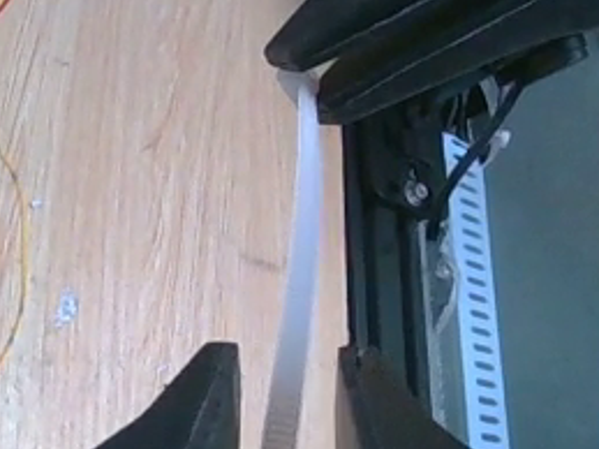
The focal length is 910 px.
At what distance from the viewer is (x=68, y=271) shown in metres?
0.385

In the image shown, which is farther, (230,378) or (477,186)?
(477,186)

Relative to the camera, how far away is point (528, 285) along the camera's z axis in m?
0.627

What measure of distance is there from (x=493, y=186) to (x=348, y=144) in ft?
0.466

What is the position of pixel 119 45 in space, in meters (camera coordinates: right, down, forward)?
(-0.088, -0.087, 0.445)

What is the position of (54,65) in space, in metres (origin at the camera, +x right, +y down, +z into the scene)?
(-0.112, -0.072, 0.415)

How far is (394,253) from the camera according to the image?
1.760 feet

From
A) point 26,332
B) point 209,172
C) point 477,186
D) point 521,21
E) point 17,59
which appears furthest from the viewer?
point 477,186

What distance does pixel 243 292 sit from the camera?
1.476 ft

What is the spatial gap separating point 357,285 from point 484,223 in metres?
0.146

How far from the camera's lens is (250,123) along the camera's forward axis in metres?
0.491

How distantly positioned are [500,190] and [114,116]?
31.3 centimetres

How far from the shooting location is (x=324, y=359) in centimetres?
47.4

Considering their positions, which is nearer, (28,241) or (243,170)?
(28,241)

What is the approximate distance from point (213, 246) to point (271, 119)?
93 millimetres

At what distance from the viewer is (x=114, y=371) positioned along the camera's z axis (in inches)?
15.14

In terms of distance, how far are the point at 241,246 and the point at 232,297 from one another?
0.029m

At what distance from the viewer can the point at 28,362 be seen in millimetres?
359

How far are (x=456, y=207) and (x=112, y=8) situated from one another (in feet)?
0.856

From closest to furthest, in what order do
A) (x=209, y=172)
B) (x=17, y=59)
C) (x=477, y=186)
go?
1. (x=17, y=59)
2. (x=209, y=172)
3. (x=477, y=186)

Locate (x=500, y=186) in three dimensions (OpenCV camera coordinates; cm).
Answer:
(14.1, -2.6, 64.2)

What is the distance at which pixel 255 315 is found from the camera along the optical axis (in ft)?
1.475

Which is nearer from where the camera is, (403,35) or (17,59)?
(403,35)
